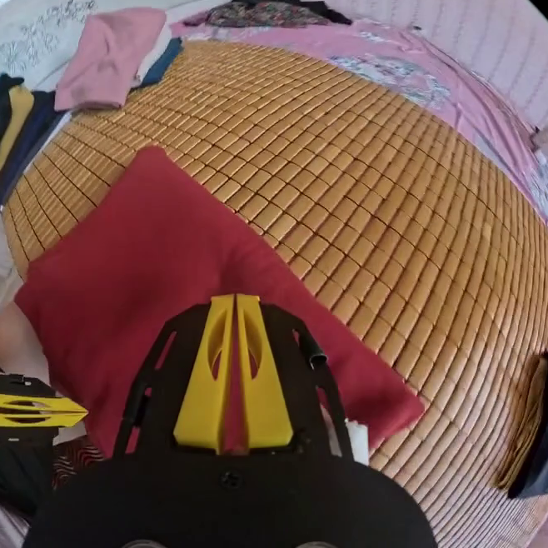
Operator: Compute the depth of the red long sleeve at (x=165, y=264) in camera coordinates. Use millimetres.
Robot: It's roughly 274 millimetres from the lens.
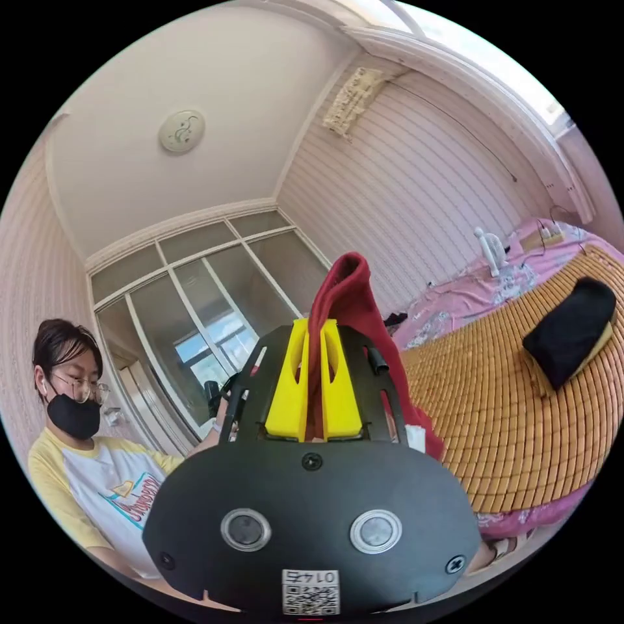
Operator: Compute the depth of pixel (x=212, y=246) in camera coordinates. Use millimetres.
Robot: It's roughly 2460 millimetres from the lens.
